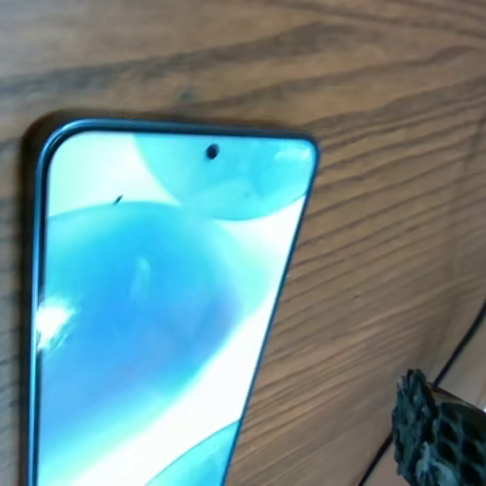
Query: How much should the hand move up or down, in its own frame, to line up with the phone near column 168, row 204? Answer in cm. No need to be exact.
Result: 4 centimeters up.
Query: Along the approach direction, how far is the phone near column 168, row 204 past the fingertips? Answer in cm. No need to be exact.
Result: 2 centimeters forward.
